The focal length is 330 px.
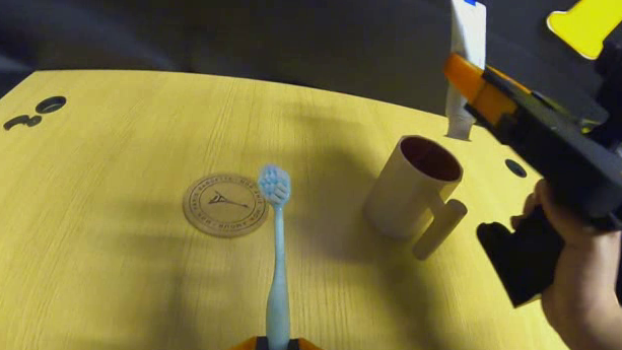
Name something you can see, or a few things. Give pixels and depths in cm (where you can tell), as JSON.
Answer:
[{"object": "cup", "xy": [408, 187], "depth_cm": 30.7}, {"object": "toothbrush", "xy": [276, 267]}, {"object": "coaster", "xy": [224, 205], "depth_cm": 33.0}]

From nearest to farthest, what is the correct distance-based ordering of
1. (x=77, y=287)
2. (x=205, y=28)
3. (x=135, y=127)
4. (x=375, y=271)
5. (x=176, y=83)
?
(x=77, y=287) → (x=375, y=271) → (x=135, y=127) → (x=205, y=28) → (x=176, y=83)

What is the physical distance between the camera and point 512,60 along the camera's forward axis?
480 mm

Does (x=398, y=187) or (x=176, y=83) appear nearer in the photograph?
(x=398, y=187)

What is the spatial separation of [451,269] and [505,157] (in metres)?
0.412

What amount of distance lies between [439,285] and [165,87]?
0.516 metres

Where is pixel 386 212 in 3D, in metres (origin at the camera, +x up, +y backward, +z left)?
(-0.045, -0.341, -0.081)

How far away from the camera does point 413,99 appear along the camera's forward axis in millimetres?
577

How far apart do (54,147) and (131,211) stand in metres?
0.176

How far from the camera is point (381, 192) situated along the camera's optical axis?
34.1 centimetres

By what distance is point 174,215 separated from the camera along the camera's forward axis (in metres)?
0.302

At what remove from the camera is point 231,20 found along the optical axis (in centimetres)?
43.1

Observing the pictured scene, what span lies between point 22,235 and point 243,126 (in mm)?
328

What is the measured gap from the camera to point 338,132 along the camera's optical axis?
498 millimetres

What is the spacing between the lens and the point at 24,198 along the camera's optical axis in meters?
0.254

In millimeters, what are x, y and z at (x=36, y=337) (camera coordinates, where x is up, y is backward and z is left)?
(-146, -160, 222)

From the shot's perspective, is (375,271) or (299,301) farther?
(375,271)

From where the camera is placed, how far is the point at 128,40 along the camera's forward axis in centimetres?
43.0
